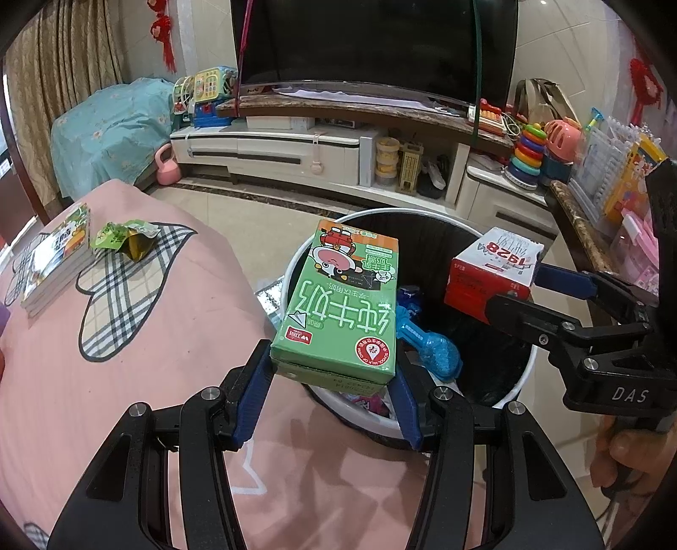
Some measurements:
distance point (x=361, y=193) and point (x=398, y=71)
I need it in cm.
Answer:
54.8 centimetres
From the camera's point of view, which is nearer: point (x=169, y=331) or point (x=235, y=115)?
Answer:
point (x=169, y=331)
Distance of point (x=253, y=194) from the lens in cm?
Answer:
121.2 centimetres
